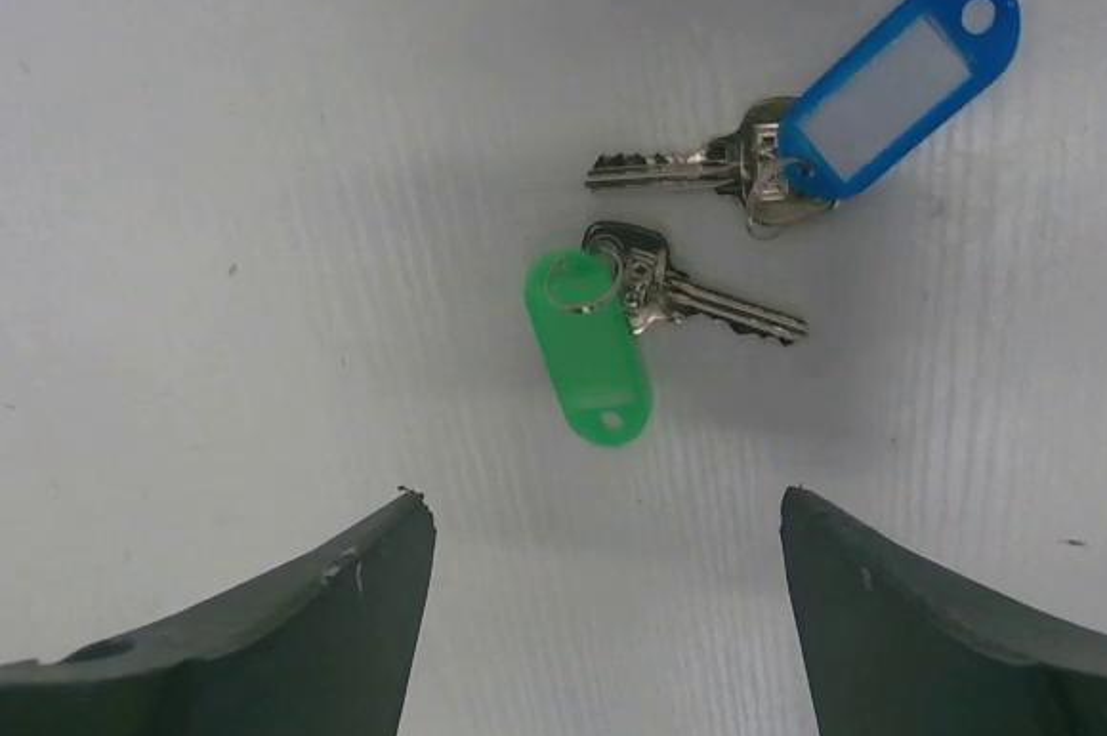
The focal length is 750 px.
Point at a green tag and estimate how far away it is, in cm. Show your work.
Location: (575, 307)
Opposite edges: (563, 250), (614, 444)
Size in the image = sqrt((614 - 563)**2 + (444 - 250)**2) = 201 px
Actual size ~ 4.9 cm
Depth = focal length * actual size / size in the image = 750 * 4.9 / 201 = 18.3 cm
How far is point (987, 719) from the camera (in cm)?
6.9
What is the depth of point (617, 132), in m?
0.16
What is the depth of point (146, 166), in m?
0.19
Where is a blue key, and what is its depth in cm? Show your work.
Location: (947, 40)
Opposite edges: (861, 40), (936, 127)
Size in the image = sqrt((936 - 861)**2 + (127 - 40)**2) = 115 px
Actual size ~ 2.2 cm
Depth = focal length * actual size / size in the image = 750 * 2.2 / 115 = 14.3 cm
